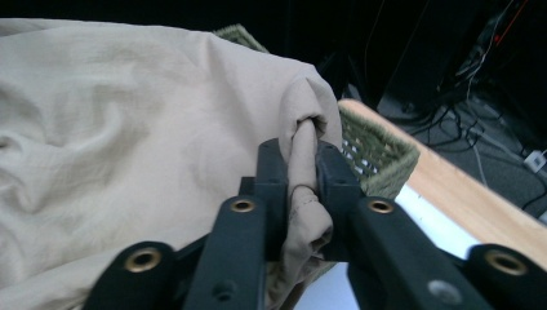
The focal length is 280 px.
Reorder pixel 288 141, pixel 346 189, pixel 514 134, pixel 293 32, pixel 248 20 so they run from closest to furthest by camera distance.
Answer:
pixel 346 189
pixel 288 141
pixel 248 20
pixel 293 32
pixel 514 134

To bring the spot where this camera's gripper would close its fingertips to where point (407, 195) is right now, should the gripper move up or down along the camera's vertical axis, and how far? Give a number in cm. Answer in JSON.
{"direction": "down", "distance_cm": 4.0}

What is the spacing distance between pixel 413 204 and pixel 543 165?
140.0cm

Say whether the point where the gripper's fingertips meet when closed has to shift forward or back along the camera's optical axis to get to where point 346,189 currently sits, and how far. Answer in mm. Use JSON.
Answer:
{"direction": "back", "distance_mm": 35}

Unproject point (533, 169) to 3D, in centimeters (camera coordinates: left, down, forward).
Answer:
(-116.9, 6.8, 125.0)

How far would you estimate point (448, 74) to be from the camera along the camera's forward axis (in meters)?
1.45

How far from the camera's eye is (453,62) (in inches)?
55.77

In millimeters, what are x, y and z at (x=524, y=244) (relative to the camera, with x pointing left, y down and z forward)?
(-268, 96, 297)

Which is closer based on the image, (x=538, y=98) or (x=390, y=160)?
(x=390, y=160)

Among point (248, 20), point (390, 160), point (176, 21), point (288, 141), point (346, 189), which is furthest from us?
point (248, 20)

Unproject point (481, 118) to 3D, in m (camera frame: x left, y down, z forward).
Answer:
(-1.123, -0.196, 1.496)

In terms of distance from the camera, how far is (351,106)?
17.77 inches

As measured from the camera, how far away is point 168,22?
86.9 centimetres

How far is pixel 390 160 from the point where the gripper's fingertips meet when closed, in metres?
0.13

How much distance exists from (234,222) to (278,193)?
0.75 inches

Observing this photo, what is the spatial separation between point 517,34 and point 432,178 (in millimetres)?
1554

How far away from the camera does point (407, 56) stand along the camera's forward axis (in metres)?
1.17

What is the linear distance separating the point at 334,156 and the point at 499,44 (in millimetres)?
1845

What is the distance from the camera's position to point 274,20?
43.07 inches

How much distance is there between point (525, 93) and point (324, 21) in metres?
1.02

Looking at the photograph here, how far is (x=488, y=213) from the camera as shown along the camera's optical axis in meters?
0.32

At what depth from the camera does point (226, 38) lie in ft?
1.11

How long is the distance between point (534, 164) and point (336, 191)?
165.1 cm

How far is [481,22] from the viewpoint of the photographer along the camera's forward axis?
1314 mm

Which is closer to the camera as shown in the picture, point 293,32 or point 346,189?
point 346,189

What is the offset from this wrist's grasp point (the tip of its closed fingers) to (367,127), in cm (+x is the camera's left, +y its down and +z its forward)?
(-6.7, -2.9, 11.4)
